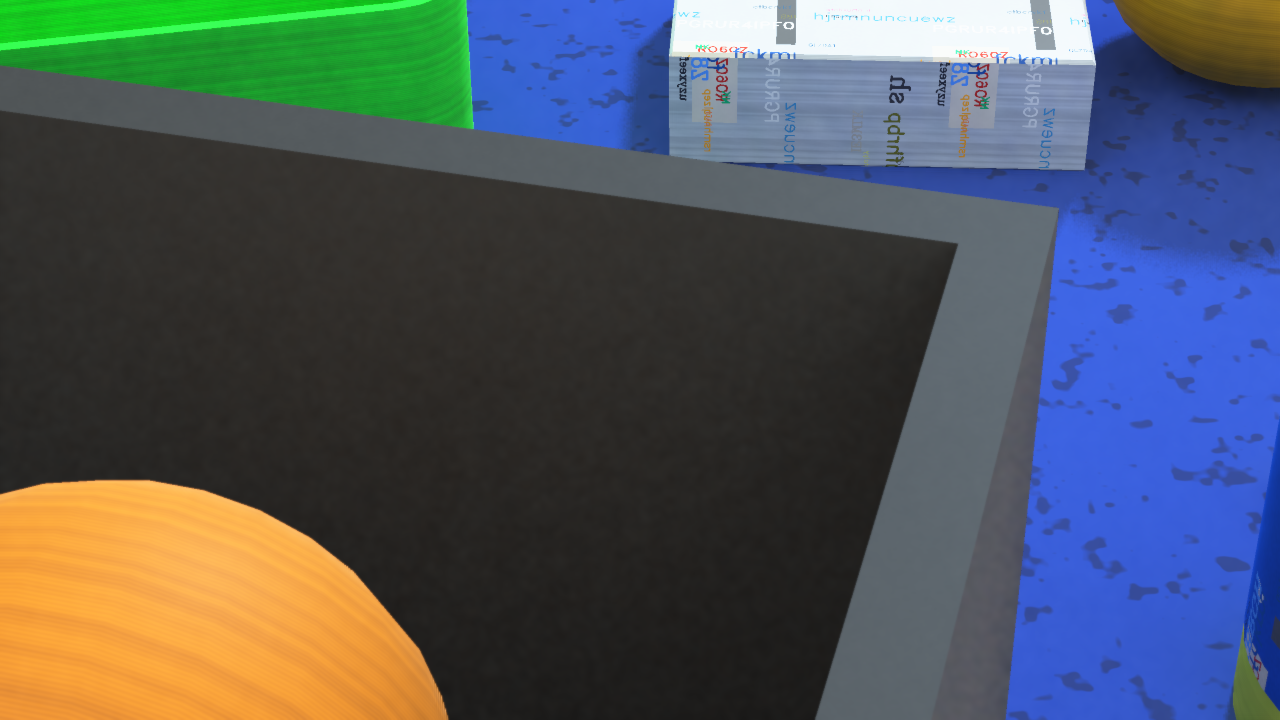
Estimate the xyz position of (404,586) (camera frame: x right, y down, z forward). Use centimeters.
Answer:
(-3.7, 3.6, 40.5)

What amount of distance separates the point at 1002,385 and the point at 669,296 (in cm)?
6.0

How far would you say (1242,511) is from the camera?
48.0cm

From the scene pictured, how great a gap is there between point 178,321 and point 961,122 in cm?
23.7

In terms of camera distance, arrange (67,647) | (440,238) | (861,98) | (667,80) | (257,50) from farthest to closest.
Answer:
1. (667,80)
2. (861,98)
3. (257,50)
4. (440,238)
5. (67,647)

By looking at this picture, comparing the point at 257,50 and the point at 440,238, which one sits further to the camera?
the point at 257,50

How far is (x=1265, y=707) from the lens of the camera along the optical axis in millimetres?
421

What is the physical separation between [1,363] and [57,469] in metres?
0.021

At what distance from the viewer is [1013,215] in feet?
1.131

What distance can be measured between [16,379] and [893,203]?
144mm

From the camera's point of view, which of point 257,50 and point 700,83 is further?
point 700,83

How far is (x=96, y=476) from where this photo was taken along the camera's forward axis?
408 millimetres

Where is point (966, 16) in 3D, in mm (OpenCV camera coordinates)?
(73, -77, 574)

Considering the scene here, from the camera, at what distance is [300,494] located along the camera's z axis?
399 mm

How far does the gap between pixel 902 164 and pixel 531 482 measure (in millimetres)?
215

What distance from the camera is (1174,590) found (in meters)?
0.463

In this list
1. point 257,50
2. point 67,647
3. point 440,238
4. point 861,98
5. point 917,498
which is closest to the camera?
point 67,647

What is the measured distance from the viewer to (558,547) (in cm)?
39.1

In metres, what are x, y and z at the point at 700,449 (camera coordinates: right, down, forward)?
(0.009, 0.013, 0.372)

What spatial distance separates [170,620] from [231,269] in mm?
108

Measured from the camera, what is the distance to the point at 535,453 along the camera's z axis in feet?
1.250

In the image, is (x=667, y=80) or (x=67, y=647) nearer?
(x=67, y=647)

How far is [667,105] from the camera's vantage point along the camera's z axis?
1.968 ft
